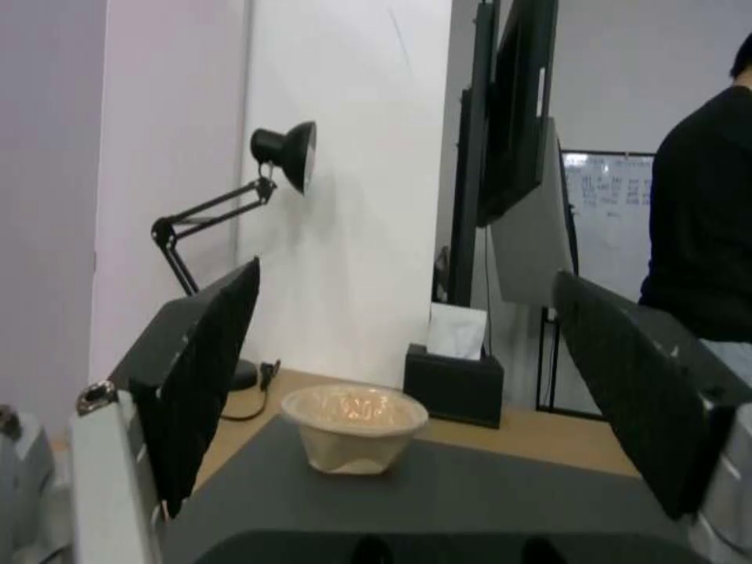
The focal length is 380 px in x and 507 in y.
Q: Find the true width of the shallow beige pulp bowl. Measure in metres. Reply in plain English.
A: Roughly 0.160 m.
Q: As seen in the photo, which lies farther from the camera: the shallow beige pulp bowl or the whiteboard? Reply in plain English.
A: The whiteboard, by depth.
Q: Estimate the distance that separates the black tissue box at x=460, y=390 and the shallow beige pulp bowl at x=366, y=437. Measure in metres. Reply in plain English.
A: Roughly 0.330 m in a straight line.
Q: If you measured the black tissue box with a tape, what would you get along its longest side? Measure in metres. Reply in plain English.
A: I'd say 0.195 m.
